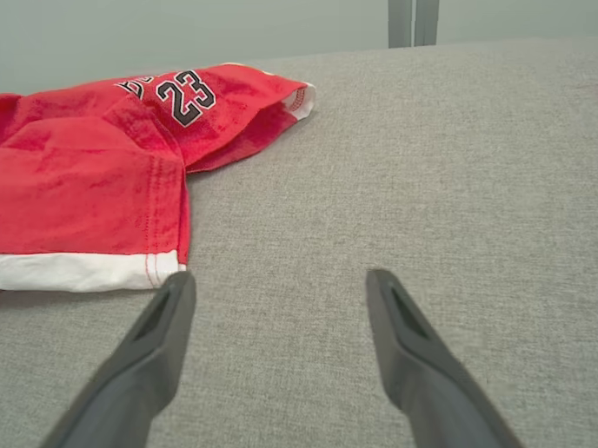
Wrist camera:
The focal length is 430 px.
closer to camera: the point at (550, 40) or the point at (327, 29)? the point at (550, 40)
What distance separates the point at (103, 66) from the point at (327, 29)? roughly 44.6 cm
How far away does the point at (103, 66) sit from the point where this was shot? roughly 83.7 cm
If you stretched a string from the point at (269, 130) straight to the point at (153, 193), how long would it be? roughly 10.0 cm
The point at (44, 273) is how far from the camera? roughly 22.1 cm
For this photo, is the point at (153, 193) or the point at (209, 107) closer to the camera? the point at (153, 193)
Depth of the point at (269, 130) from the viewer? roughly 31.2 cm
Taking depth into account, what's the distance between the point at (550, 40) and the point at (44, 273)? roughly 43.3 cm
